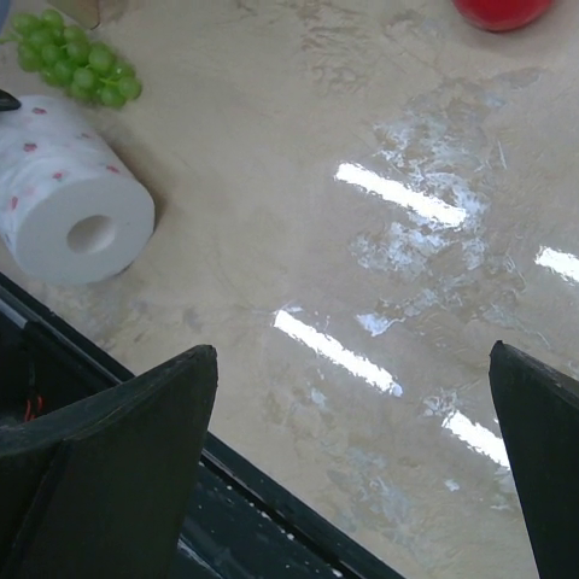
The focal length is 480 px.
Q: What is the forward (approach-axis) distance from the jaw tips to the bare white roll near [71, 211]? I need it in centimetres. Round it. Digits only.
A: 19
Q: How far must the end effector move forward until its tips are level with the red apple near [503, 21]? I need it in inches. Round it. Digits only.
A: 9
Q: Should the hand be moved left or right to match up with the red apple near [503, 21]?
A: right
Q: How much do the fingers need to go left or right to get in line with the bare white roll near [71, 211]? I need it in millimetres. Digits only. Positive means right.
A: -207
